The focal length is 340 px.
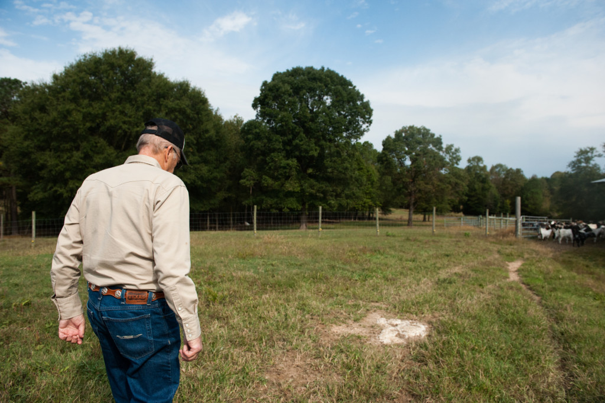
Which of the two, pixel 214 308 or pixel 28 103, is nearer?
pixel 214 308

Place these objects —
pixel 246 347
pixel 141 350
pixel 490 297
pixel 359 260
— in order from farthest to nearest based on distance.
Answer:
1. pixel 359 260
2. pixel 490 297
3. pixel 246 347
4. pixel 141 350

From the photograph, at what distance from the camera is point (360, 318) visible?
4391 mm

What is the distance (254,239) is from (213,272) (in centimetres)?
631

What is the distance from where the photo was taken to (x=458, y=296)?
5.43m

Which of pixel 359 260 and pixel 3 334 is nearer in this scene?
pixel 3 334

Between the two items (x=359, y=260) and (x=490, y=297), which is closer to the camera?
(x=490, y=297)

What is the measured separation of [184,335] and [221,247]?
29.4 ft

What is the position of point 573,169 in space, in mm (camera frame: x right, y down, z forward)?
(29718, -3525, 37031)

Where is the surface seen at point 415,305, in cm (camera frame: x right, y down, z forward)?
(163, 151, 490)

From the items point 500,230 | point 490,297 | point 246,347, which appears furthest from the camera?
point 500,230

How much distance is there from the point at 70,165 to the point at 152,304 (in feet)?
79.7

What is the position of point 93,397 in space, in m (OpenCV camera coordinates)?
(-1.61, 1.51, 2.62)

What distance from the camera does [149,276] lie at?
5.53 ft

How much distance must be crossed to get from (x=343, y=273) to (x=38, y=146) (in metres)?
24.2

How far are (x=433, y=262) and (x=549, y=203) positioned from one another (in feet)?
193

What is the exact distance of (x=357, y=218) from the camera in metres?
28.5

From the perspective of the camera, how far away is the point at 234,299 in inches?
194

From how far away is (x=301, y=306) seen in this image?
4.71 m

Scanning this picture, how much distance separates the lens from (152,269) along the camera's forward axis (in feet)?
5.57

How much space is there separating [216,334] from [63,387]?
4.61 ft

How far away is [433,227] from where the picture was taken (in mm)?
19641

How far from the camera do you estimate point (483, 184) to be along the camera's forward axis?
68375 mm
